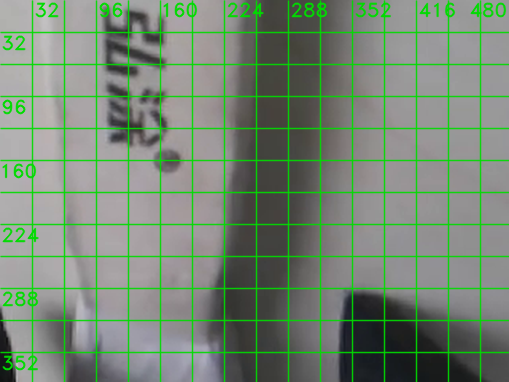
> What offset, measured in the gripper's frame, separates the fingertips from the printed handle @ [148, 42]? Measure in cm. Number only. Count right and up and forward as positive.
[-0.4, +5.1, -1.0]
